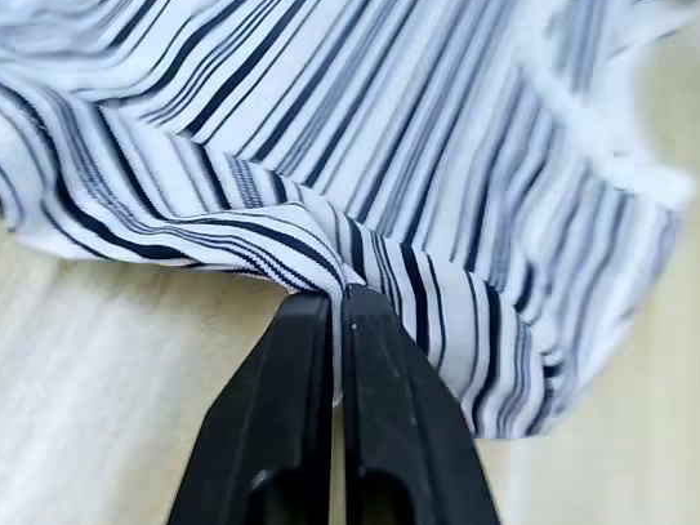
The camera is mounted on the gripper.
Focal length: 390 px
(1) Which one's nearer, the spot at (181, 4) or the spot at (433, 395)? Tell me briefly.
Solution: The spot at (433, 395) sits closer.
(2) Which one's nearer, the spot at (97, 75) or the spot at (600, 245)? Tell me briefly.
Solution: The spot at (97, 75) sits closer.
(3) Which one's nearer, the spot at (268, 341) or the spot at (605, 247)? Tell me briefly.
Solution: The spot at (268, 341) sits closer.
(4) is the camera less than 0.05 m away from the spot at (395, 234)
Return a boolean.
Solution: False
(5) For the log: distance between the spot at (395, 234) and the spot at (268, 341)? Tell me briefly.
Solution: 0.069 m
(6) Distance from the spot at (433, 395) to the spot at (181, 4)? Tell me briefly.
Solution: Estimated: 0.151 m.
